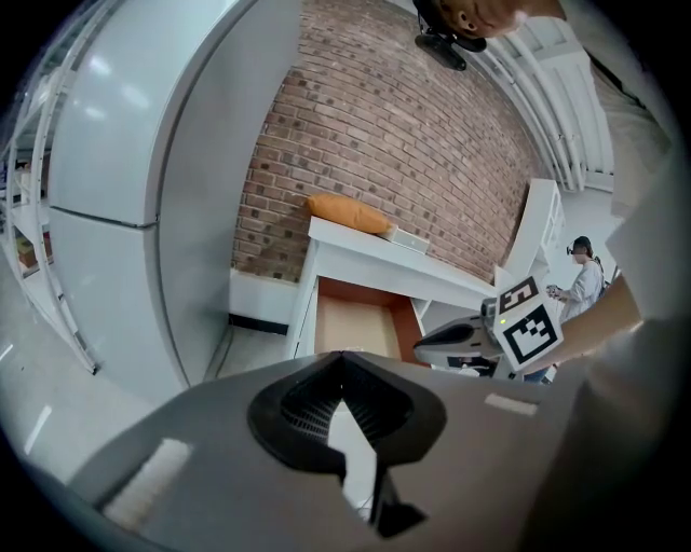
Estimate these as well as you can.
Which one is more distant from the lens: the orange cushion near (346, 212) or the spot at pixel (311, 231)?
orange cushion near (346, 212)
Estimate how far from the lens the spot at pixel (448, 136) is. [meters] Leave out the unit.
0.742
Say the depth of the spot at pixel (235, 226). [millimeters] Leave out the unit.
722
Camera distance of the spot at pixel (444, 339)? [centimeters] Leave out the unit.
22.4
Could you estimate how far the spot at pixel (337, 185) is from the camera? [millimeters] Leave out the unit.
756
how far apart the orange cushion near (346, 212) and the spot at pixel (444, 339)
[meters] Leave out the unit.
0.577
